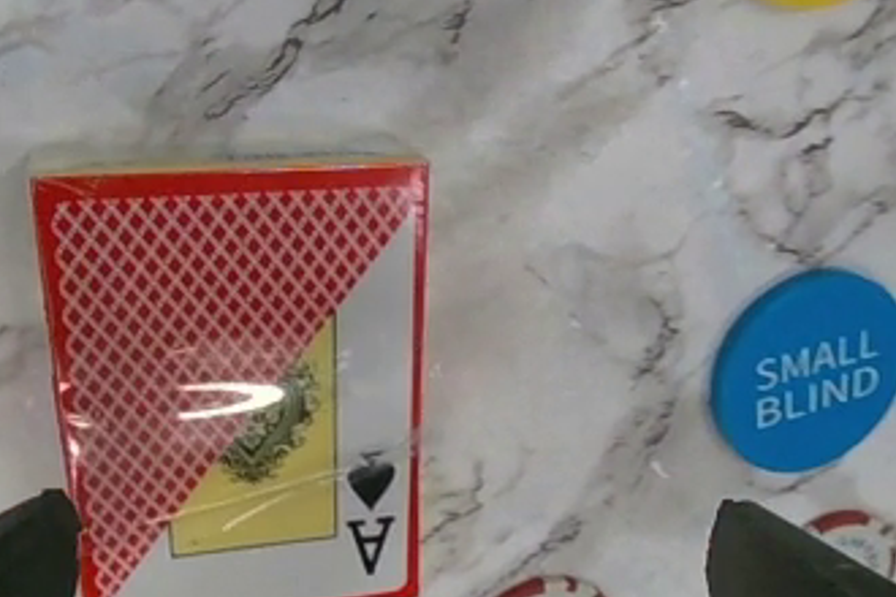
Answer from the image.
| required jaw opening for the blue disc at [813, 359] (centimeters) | 4.9 |
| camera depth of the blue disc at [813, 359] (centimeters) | 24.4 |
